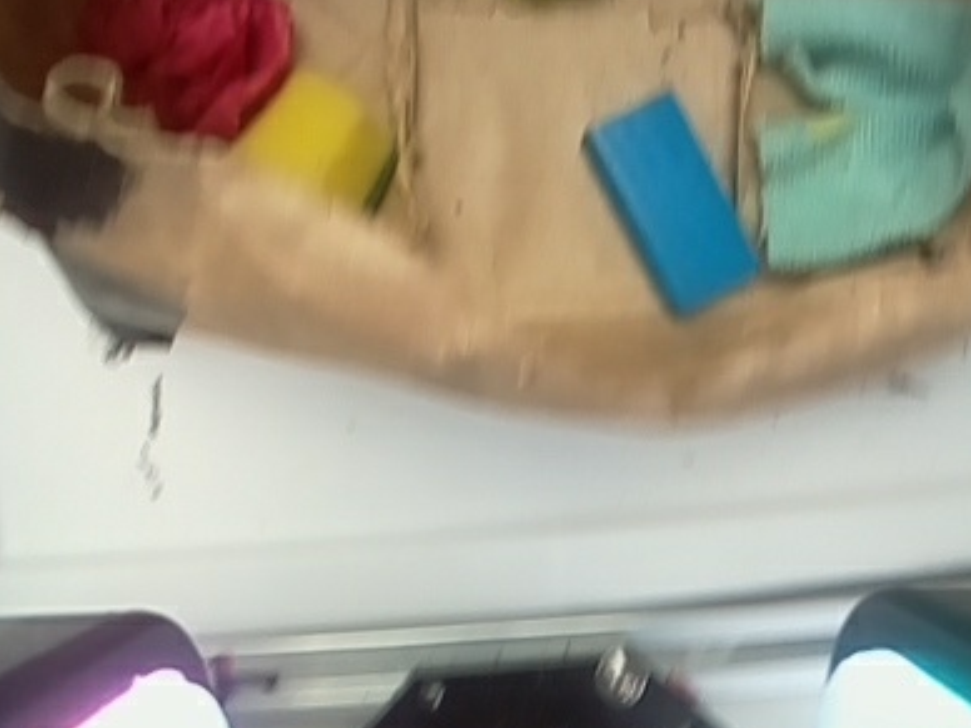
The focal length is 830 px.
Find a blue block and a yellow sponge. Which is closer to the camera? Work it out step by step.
Blue block: at (656, 176), depth ≈ 24.8 cm
Yellow sponge: at (314, 138), depth ≈ 21.7 cm
Compare the depths: 21.7 < 24.8
Closer to the camera: yellow sponge
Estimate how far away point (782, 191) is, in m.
0.250
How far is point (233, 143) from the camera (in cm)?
22.9
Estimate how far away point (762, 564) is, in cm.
27.0
